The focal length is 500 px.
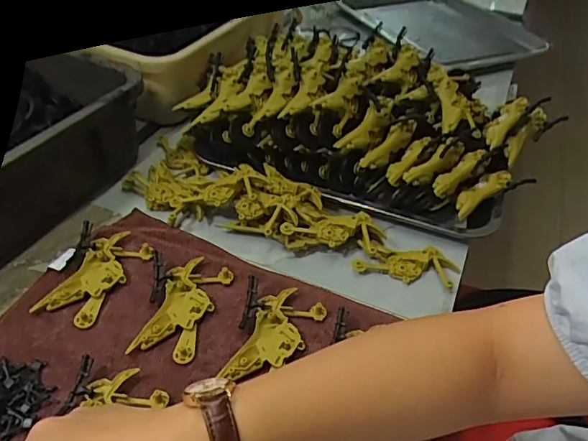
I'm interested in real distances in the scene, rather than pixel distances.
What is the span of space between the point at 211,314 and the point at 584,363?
0.888 ft

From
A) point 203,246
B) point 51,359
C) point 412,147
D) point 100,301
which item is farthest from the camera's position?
point 412,147

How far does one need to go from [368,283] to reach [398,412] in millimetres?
193

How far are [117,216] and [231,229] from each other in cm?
12.0

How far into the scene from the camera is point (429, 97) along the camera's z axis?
0.57m

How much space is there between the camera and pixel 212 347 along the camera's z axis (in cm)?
39.5

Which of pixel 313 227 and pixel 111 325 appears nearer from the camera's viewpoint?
pixel 111 325

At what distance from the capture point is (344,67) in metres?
0.54

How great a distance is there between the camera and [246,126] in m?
0.52

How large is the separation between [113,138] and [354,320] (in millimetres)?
302

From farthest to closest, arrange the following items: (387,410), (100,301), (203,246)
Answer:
(203,246) → (100,301) → (387,410)

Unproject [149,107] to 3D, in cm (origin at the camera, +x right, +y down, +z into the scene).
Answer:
(-17.6, -13.8, 60.7)

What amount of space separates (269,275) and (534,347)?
23.9 cm

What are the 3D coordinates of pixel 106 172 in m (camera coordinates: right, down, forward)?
(-0.198, -0.051, 0.527)

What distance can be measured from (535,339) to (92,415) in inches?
9.65

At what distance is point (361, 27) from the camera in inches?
30.92

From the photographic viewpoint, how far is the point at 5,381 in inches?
13.96

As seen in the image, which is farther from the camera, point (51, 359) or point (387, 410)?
point (51, 359)

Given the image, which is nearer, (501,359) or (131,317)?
(501,359)

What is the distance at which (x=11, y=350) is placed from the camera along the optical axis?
0.38 m

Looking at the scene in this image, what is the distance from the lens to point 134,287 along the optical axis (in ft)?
1.43

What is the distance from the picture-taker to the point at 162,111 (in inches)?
23.83

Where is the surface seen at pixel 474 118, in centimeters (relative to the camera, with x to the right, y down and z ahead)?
(21.0, -11.8, 58.0)
